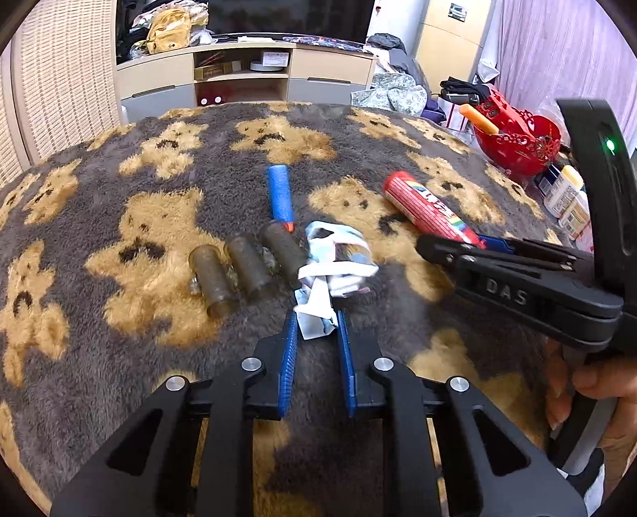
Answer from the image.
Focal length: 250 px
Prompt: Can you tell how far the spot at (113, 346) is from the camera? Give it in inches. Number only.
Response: 4

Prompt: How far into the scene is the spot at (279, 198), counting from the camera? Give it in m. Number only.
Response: 0.15

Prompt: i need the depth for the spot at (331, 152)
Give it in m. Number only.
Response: 0.24

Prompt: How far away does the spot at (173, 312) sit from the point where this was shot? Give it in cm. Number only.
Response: 11

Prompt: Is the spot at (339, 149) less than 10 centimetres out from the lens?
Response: No.

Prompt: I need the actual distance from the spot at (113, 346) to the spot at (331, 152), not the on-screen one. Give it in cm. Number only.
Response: 25

